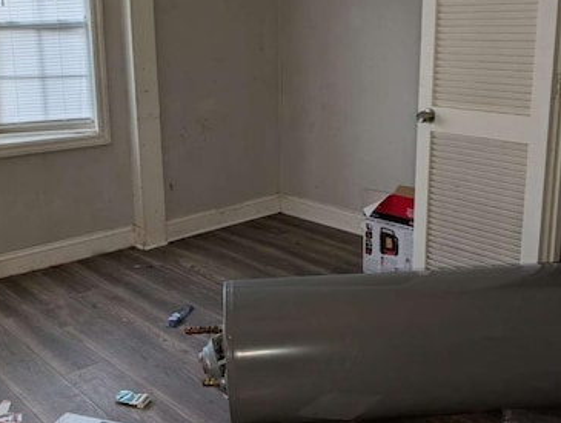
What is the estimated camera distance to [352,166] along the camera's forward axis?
440cm

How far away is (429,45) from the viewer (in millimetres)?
2872

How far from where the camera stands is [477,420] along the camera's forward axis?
94.1 inches

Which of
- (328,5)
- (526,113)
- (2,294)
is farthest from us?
(328,5)

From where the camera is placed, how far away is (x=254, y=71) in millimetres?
4601

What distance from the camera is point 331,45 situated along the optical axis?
4.34 meters

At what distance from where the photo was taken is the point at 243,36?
448 centimetres

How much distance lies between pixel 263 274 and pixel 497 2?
6.22 ft

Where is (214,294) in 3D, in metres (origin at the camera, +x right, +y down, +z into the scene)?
(-0.35, 0.44, 3.46)

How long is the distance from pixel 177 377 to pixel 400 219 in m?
1.45

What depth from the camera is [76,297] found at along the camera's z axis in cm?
345

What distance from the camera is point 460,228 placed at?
9.60 ft

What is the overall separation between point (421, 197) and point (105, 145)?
79.5 inches

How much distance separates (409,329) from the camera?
7.04ft

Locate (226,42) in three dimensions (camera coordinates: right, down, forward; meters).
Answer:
(-0.37, -1.16, 4.39)

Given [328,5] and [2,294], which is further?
[328,5]

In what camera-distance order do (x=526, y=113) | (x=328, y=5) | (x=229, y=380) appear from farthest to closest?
(x=328, y=5), (x=526, y=113), (x=229, y=380)

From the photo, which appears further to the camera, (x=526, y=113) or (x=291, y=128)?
(x=291, y=128)

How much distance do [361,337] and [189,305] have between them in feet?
4.58

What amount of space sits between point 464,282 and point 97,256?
2.52 metres

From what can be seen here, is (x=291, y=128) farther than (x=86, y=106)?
Yes

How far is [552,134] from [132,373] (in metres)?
1.92

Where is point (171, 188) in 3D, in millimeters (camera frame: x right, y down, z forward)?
(-728, -155, 4303)
